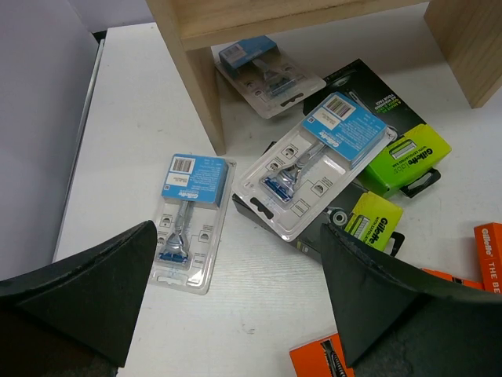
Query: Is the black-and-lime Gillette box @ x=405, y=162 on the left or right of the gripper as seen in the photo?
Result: right
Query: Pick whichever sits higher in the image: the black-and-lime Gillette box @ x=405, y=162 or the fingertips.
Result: the black-and-lime Gillette box @ x=405, y=162
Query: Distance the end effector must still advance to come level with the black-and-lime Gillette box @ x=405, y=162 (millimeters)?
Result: 188
